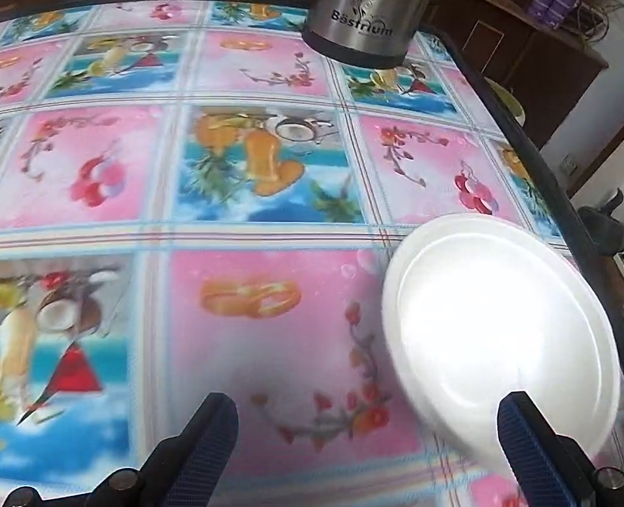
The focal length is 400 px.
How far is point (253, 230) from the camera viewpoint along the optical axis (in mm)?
235

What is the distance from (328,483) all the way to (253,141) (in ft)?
0.747

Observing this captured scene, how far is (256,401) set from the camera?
177 millimetres

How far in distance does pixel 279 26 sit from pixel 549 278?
39.1 centimetres

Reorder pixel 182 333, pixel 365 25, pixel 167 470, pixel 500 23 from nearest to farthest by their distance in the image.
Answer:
pixel 167 470 < pixel 182 333 < pixel 365 25 < pixel 500 23

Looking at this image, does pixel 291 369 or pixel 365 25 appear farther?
pixel 365 25

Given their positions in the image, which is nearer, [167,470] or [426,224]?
[167,470]

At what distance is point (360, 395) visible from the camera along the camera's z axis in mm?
189

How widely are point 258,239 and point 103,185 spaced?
0.111m

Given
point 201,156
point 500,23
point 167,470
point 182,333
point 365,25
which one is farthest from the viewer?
point 500,23

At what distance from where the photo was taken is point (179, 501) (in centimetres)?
7.0

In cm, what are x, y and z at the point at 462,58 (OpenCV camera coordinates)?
(19.4, -27.2, 47.2)

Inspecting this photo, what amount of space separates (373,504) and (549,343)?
0.490 feet

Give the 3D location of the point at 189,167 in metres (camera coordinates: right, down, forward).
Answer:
(-0.082, -0.057, 0.254)

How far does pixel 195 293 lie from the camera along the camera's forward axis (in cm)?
20.3

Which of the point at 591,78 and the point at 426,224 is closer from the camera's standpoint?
the point at 426,224

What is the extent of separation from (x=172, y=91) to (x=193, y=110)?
35 millimetres

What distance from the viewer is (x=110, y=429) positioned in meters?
0.154

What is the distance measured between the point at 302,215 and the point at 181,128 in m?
0.118

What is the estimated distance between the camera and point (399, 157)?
1.009 ft

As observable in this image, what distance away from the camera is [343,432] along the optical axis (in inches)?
6.94

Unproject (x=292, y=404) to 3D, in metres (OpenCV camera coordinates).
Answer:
(-0.010, 0.071, 0.180)

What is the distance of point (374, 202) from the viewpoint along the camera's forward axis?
27.0cm
